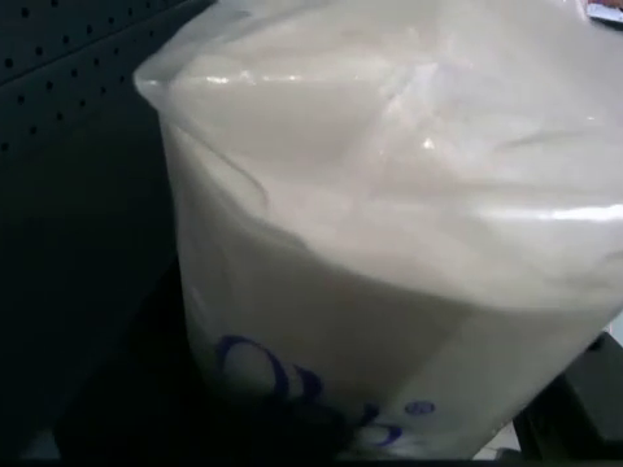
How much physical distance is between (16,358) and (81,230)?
0.09 m

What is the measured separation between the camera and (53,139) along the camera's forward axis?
1.099 feet

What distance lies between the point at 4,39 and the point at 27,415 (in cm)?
23.5

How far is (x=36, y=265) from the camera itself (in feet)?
0.82

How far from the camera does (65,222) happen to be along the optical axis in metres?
0.28

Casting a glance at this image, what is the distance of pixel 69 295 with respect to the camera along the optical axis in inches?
9.44

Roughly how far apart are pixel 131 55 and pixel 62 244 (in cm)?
21.6

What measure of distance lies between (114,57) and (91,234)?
187 millimetres

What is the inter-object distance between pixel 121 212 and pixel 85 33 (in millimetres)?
157

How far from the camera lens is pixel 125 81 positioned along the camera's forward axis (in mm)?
395

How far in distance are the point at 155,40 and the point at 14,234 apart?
0.813 feet

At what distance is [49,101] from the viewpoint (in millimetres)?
323

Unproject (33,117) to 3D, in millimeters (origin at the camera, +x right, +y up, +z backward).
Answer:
(-203, 85, -313)

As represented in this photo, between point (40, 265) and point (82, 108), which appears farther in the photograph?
point (82, 108)

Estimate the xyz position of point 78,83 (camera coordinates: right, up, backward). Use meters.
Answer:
(-0.186, 0.120, -0.343)

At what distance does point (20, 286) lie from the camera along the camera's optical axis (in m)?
0.24

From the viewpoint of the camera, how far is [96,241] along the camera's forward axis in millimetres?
270

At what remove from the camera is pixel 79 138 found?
13.36 inches

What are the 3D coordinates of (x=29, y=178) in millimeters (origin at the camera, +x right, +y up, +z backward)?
(-197, 38, -299)
